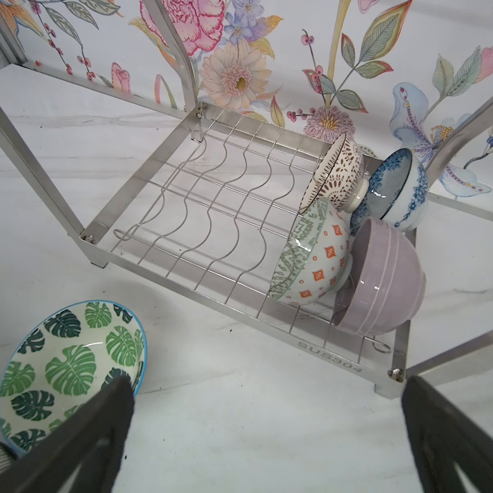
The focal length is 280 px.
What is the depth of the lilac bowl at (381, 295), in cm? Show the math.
Real size ≈ 9.4 cm
Opposite edges: (367, 335), (400, 232)
Size in pixels = √((400 - 367)² + (335 - 232)²) = 108 px
Depth = focal length · real size / size in pixels = 280 · 9.4 / 108 = 24.4 cm
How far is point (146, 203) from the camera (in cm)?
42.7
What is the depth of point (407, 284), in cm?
23.9
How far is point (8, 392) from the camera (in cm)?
24.4
